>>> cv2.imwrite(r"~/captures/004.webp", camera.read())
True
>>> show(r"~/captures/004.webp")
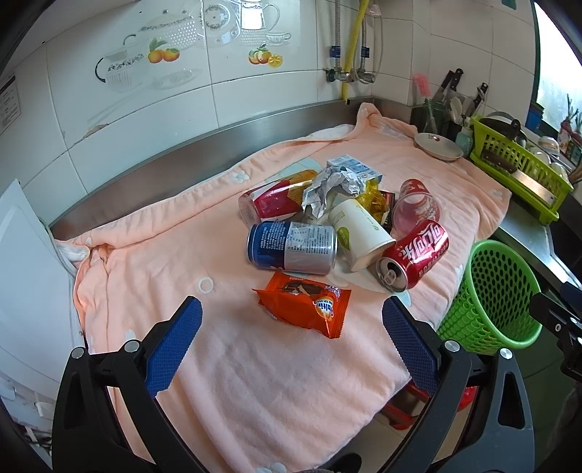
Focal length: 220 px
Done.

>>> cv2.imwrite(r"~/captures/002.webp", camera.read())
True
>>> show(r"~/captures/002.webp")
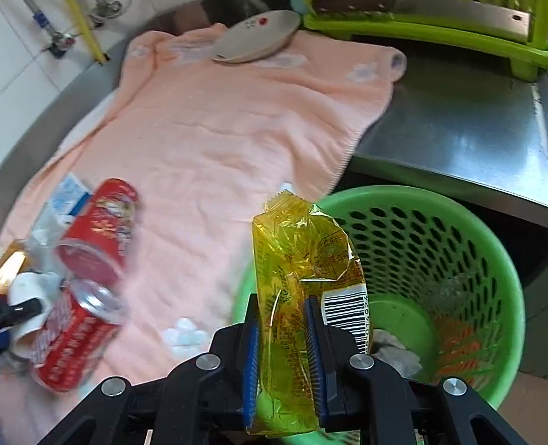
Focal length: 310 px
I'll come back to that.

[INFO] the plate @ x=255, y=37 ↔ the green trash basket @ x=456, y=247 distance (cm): 51.2
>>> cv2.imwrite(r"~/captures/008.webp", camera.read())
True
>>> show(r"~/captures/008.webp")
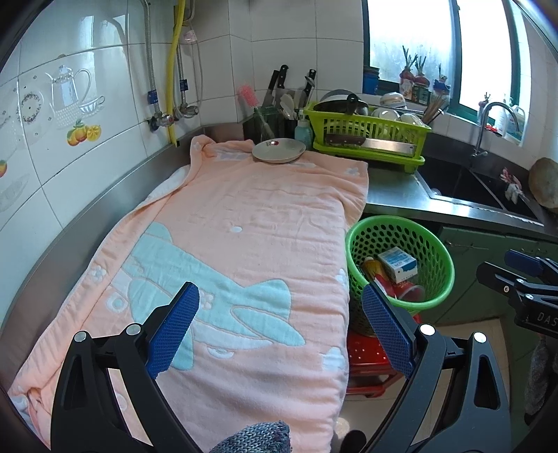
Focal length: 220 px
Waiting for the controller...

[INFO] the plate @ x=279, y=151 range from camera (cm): 72.8
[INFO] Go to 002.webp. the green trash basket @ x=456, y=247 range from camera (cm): 29.1
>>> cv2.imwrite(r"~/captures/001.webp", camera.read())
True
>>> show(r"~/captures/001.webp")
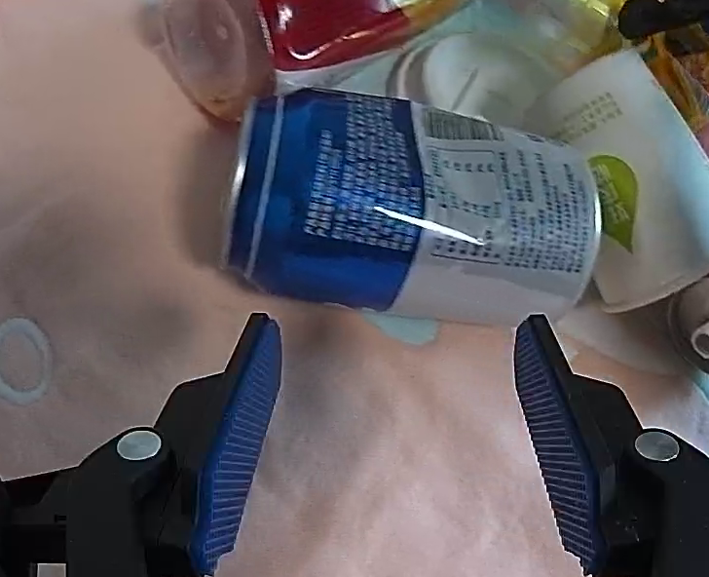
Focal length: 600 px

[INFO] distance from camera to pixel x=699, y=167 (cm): 18.6
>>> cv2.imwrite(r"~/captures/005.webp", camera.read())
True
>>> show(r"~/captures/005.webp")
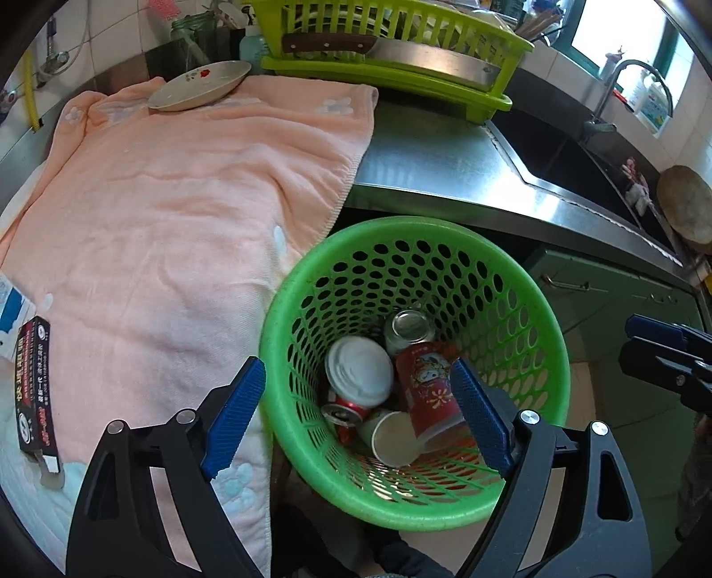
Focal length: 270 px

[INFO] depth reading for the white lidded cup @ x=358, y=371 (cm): 31.4
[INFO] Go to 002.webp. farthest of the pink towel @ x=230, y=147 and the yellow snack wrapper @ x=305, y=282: pink towel
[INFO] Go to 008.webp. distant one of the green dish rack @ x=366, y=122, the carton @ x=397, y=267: green dish rack
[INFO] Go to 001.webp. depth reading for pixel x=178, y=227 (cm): 20.4
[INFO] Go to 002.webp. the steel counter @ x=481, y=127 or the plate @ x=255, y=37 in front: steel counter
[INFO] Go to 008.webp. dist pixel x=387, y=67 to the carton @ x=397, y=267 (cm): 90.3
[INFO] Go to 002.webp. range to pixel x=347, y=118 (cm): 31.7
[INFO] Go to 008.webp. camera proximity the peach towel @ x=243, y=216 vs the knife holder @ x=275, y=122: peach towel
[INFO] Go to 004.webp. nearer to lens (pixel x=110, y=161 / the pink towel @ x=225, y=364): pink towel @ x=225, y=364
